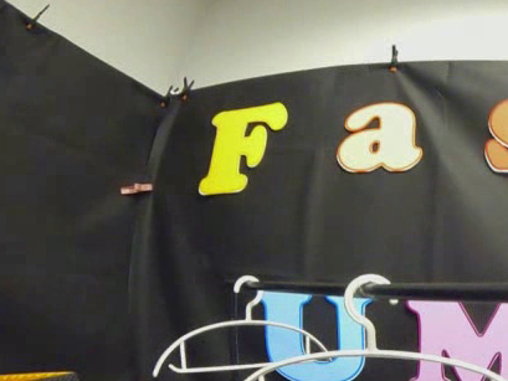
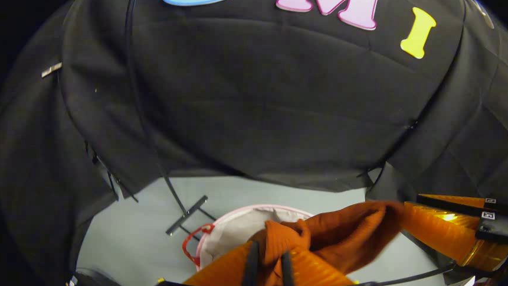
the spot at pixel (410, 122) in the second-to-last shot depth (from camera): 1.040 m
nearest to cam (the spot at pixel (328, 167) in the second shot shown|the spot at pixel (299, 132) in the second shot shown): the spot at pixel (299, 132) in the second shot shown
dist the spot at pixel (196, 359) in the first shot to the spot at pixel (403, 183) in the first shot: 0.816 m
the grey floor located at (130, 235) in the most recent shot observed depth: 0.888 m
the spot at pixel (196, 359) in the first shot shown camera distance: 1.073 m
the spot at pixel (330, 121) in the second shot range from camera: 0.728 m
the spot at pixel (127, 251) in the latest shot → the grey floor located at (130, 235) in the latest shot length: 0.127 m
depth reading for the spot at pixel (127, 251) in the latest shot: 0.807 m
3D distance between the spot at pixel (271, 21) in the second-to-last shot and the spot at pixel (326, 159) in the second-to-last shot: 1.249 m
